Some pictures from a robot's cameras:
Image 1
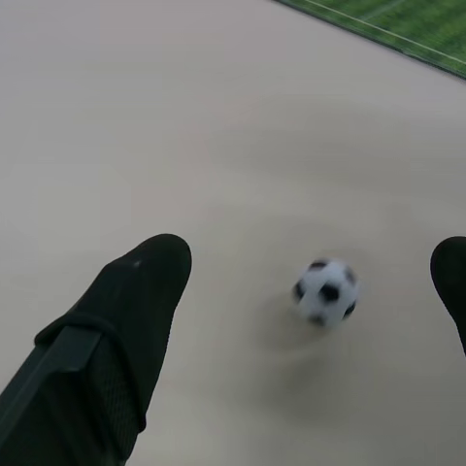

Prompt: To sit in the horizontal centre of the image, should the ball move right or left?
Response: left

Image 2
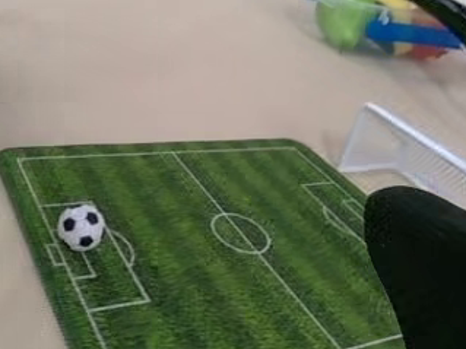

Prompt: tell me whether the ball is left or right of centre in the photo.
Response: left

